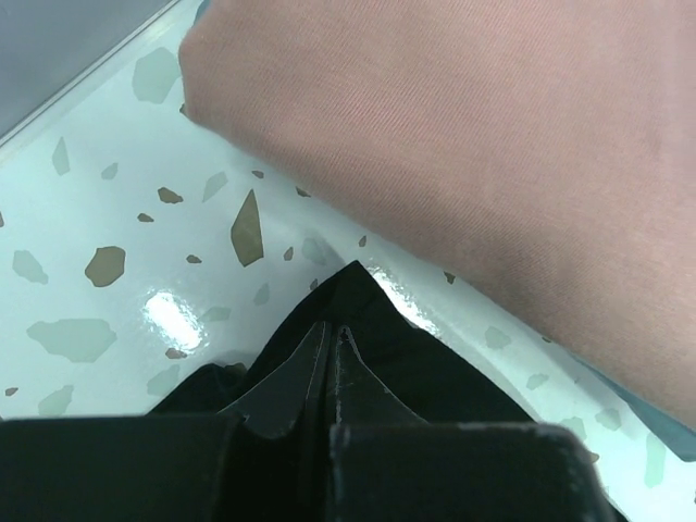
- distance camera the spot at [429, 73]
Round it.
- about 9 centimetres
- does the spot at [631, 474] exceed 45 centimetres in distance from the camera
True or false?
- false
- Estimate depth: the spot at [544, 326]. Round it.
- about 11 centimetres
